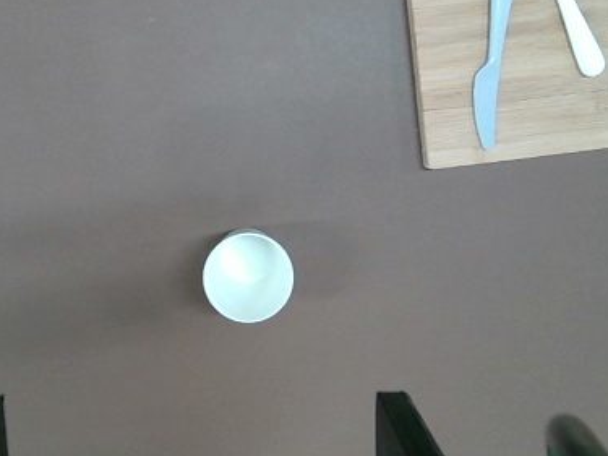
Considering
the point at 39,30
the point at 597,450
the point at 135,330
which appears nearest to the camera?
the point at 597,450

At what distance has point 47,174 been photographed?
57.2 centimetres

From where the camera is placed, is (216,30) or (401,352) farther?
(401,352)

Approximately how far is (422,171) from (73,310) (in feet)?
1.185

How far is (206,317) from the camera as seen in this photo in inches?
24.12

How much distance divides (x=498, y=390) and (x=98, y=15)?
1.737 feet

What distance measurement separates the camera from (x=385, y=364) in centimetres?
63.9

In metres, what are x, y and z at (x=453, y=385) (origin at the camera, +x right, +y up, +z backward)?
(0.144, -0.153, -0.649)

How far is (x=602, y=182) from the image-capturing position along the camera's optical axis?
2.059 ft

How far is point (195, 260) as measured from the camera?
0.602 metres

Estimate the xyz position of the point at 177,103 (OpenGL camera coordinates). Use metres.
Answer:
(-0.119, 0.117, -0.573)

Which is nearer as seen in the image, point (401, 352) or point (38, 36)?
point (38, 36)

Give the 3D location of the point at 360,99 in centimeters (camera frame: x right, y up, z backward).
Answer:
(5.2, 12.1, -59.0)

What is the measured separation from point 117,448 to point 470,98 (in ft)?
1.578

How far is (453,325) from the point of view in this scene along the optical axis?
639 mm

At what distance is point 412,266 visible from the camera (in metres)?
0.624

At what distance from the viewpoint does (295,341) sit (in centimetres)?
62.6

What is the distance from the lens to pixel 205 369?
2.040 feet

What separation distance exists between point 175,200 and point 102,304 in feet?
0.409

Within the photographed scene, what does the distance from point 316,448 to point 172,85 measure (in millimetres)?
384

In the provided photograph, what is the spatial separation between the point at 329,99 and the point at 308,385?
0.914 feet

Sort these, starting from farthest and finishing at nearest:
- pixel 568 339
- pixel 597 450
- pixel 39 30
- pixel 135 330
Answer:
pixel 568 339 > pixel 135 330 > pixel 39 30 > pixel 597 450
